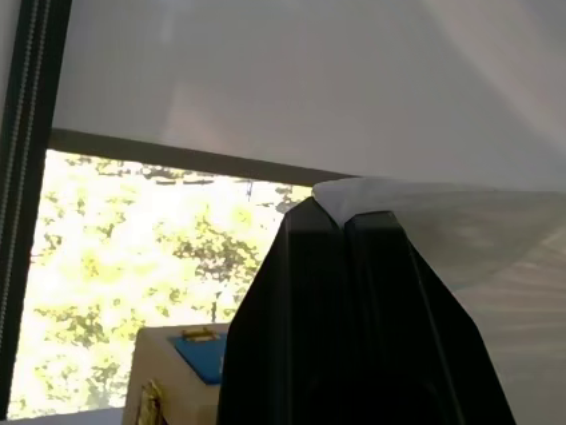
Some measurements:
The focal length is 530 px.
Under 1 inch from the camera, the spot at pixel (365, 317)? No.
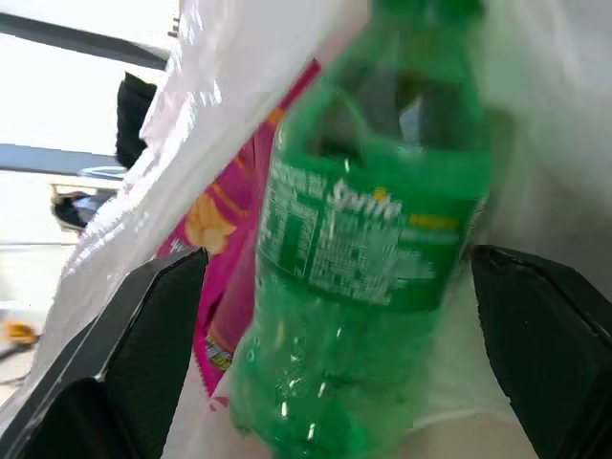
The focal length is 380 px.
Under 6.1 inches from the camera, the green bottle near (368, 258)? Yes.
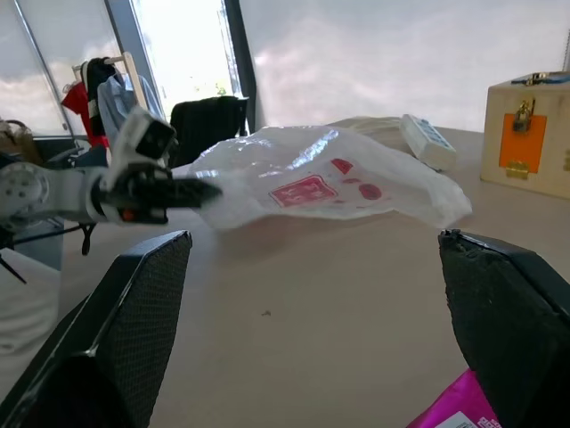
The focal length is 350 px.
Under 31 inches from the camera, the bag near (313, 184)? Yes.
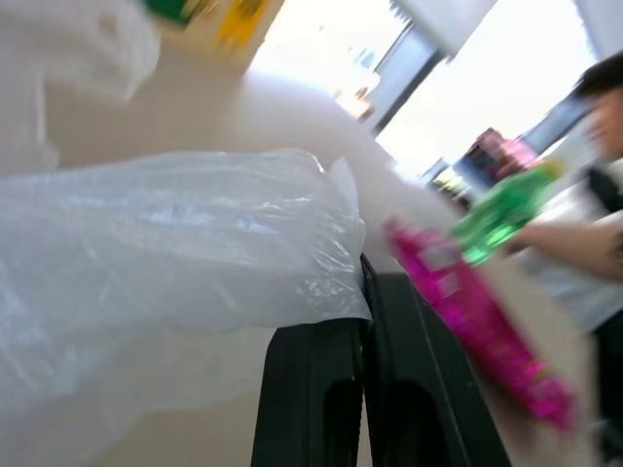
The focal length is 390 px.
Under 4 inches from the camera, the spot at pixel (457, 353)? Yes.
